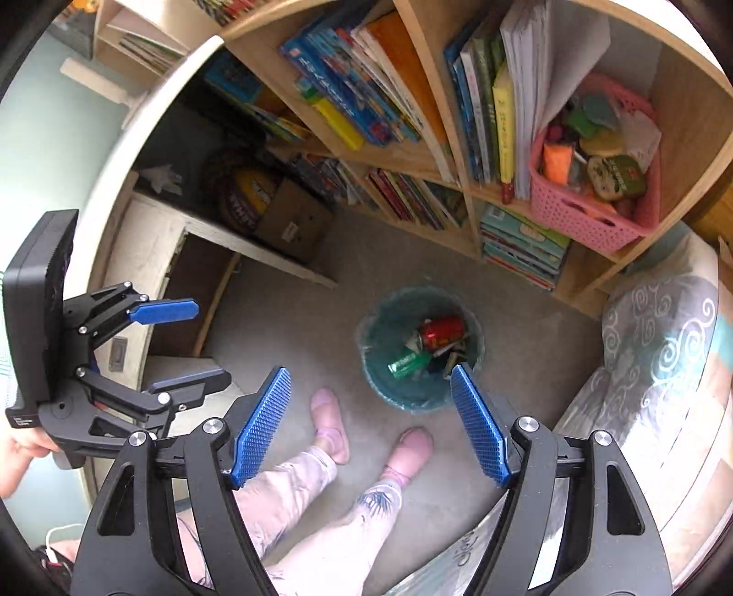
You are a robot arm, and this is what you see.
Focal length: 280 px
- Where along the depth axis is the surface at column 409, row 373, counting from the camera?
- The surface at column 409, row 373 sits about 661 millimeters away.
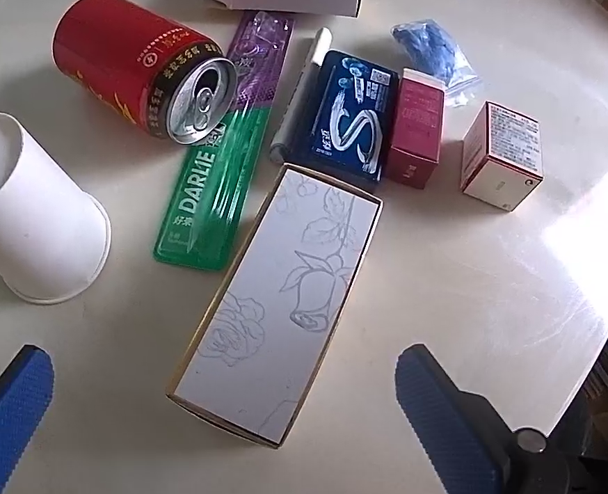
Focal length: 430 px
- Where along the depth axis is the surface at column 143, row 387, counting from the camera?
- The surface at column 143, row 387 sits about 187 millimeters away.
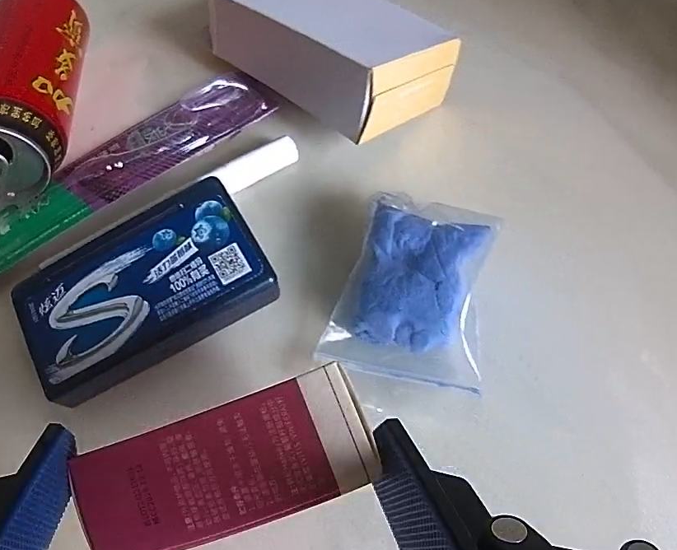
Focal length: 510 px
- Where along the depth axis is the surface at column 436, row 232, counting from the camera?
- The surface at column 436, row 232 sits about 166 millimeters away.
